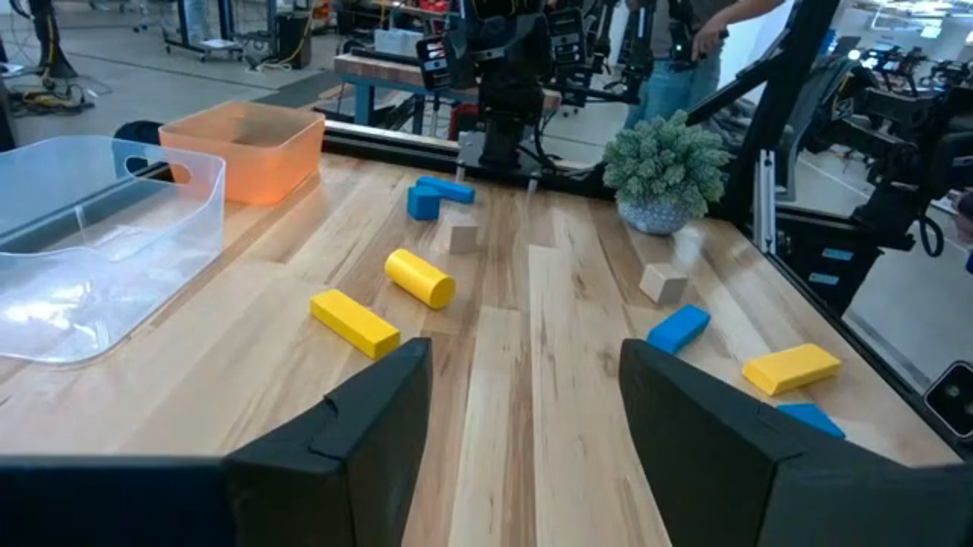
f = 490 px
Taking rightward in the camera view as positive, is the sideways position of the tan block located at column 663, row 283 minus that of the gripper negative or positive? Answer in JSON. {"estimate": "positive"}
To drag the yellow block located at column 798, row 365 away from the centre of the photo, which way should it be pulled, right or left? Answer in JSON. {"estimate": "right"}
